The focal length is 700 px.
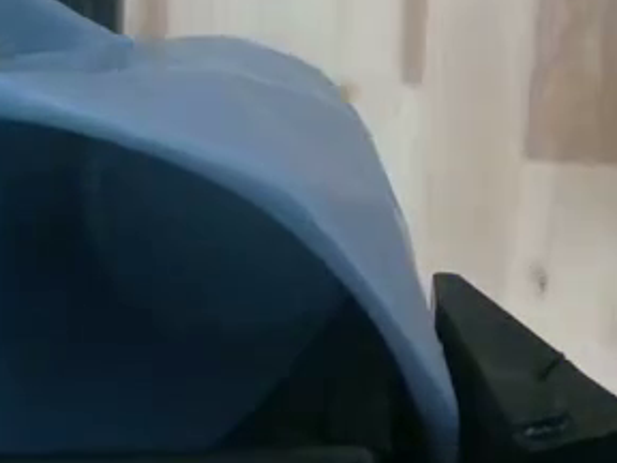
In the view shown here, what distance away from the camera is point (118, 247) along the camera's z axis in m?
0.145

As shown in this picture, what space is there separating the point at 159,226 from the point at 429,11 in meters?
0.179

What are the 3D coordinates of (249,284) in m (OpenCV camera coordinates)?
(-0.012, 0.011, 0.147)

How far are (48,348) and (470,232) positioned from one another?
19.5 cm

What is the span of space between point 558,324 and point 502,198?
2.20 inches

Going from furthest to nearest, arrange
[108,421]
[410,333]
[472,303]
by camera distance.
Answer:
[108,421]
[472,303]
[410,333]

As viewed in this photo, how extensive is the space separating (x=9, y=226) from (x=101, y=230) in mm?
23

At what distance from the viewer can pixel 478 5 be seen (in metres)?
0.272

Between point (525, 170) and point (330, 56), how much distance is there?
94mm

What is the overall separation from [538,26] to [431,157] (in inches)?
2.63

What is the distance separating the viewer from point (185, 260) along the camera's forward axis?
0.146 m

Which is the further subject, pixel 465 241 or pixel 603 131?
pixel 465 241

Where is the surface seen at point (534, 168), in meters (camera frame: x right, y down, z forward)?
(0.091, -0.026, 0.276)

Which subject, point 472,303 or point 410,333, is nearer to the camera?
point 410,333

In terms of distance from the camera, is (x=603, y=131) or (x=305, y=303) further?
(x=603, y=131)

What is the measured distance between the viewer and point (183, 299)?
0.149m

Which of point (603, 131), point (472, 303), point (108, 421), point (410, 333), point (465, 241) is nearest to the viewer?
point (410, 333)

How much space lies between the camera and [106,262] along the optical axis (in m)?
0.146

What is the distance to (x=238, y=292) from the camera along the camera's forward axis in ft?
0.485

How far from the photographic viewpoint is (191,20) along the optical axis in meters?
0.307

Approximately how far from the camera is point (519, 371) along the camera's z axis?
73 mm

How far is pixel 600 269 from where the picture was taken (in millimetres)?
275

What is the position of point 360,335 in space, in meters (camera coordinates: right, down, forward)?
(0.006, 0.012, 0.081)
